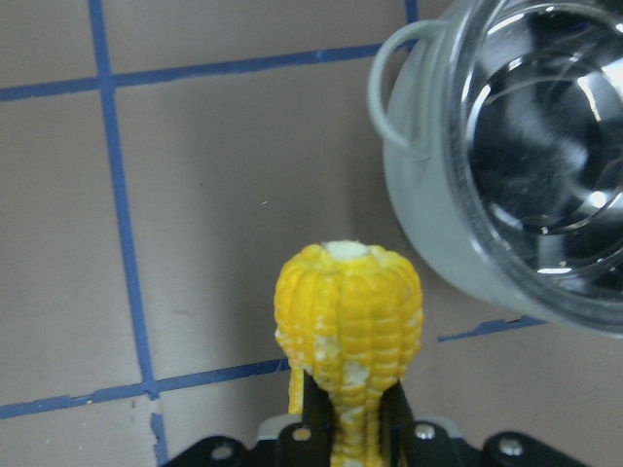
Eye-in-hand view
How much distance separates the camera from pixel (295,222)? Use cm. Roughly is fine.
around 36 centimetres
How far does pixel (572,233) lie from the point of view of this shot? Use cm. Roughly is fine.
around 34 centimetres
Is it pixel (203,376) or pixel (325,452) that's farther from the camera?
pixel (203,376)
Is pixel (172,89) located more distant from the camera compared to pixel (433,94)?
yes
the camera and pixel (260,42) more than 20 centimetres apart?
yes
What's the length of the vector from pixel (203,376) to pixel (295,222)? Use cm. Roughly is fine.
around 14 centimetres
